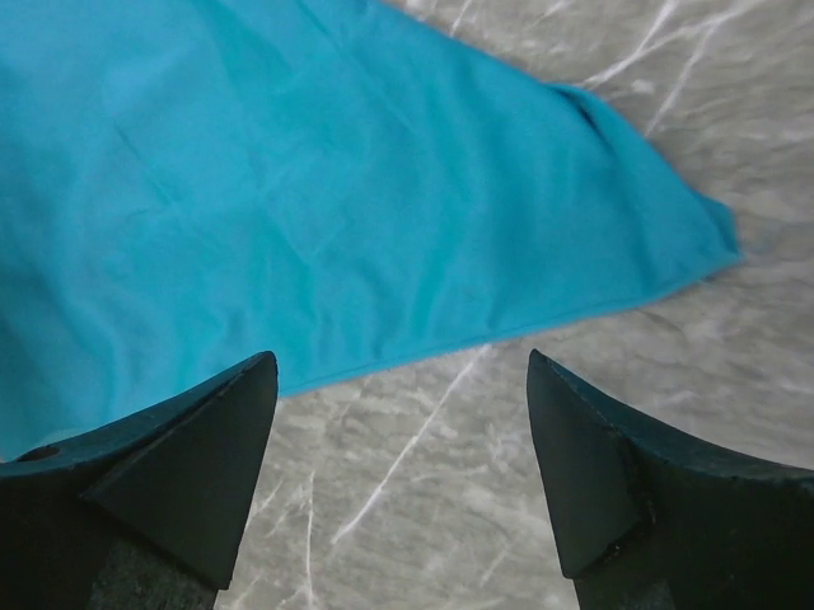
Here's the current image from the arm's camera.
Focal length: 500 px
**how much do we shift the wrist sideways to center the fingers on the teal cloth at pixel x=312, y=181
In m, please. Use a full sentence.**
The left/right gap between the gripper fingers and the teal cloth at pixel x=312, y=181 measures 0.050 m left.

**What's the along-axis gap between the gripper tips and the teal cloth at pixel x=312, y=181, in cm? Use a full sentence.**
The teal cloth at pixel x=312, y=181 lies ahead of the gripper tips, along the gripper axis, by 13.3 cm.

